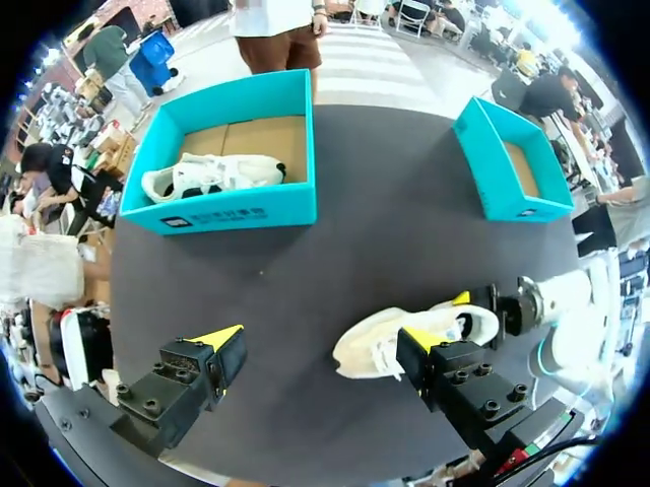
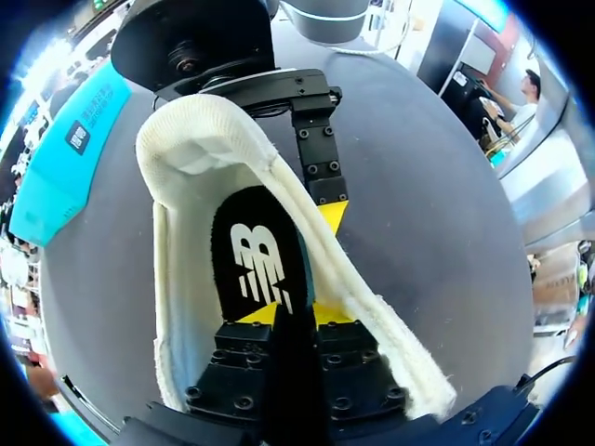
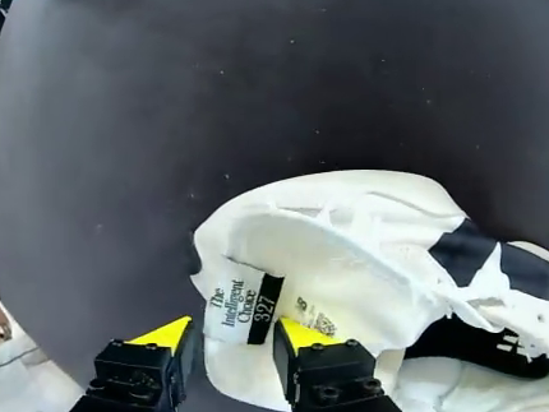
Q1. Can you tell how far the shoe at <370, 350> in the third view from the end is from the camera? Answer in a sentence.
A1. Measured from the camera, the shoe at <370, 350> in the third view from the end is 11.2 in away.

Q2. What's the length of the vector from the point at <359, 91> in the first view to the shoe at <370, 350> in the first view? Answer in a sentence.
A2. The distance from the point at <359, 91> in the first view to the shoe at <370, 350> in the first view is 77.8 in.

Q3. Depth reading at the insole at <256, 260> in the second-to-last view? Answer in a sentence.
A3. The insole at <256, 260> in the second-to-last view lies at roughly 4.4 in from the camera.

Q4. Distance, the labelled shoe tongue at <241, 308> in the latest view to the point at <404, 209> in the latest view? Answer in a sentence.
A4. Between the labelled shoe tongue at <241, 308> in the latest view and the point at <404, 209> in the latest view, the distance is 3.1 in.

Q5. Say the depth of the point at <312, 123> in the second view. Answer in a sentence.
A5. The point at <312, 123> in the second view is at a depth of 3.7 in.

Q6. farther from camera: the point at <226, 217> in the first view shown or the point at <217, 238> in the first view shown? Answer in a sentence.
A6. Of the point at <226, 217> in the first view shown and the point at <217, 238> in the first view shown, the one with the larger depth is the point at <217, 238> in the first view shown.

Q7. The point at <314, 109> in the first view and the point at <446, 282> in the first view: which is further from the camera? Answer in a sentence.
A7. Between the point at <314, 109> in the first view and the point at <446, 282> in the first view, the one lying at greater depth is the point at <314, 109> in the first view.

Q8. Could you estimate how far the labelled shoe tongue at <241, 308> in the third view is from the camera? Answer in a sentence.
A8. The labelled shoe tongue at <241, 308> in the third view is at a depth of 4.3 in.

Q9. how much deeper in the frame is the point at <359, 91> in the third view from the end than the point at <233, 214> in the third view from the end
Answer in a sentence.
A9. The point at <359, 91> in the third view from the end is more remote from the camera than the point at <233, 214> in the third view from the end by 46.5 in.

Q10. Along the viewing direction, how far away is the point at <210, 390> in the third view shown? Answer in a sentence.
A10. In camera coordinates, the point at <210, 390> in the third view shown has a depth of 8.3 in.

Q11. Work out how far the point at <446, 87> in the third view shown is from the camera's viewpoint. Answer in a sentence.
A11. The point at <446, 87> in the third view shown has a depth from the camera of 5.3 in.

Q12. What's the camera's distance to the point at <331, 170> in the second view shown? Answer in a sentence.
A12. The depth of the point at <331, 170> in the second view shown is 3.9 in.

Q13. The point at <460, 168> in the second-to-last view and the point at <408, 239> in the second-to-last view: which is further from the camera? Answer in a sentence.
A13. For the point at <460, 168> in the second-to-last view versus the point at <408, 239> in the second-to-last view, the deeper object is the point at <460, 168> in the second-to-last view.

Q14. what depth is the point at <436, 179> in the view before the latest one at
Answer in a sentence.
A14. Along the camera's viewing axis, the point at <436, 179> in the view before the latest one is 6.8 in out.

